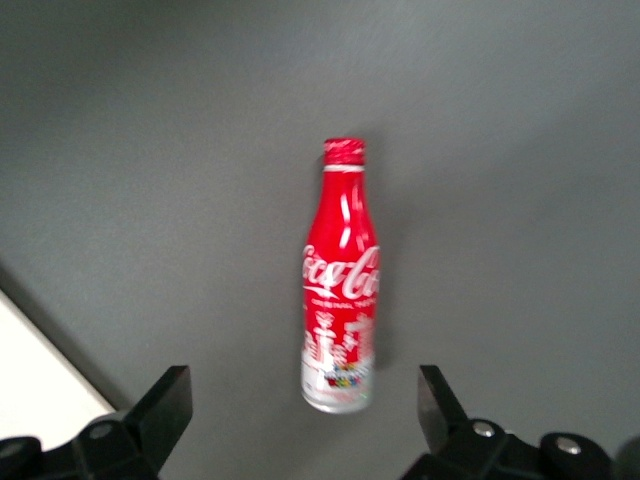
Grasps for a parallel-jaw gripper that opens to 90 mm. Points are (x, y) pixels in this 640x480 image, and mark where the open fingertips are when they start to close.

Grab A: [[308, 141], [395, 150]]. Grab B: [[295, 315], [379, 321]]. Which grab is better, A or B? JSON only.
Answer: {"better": "B", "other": "off_balance"}

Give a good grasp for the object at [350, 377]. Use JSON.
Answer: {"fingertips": [[289, 272], [390, 274]]}

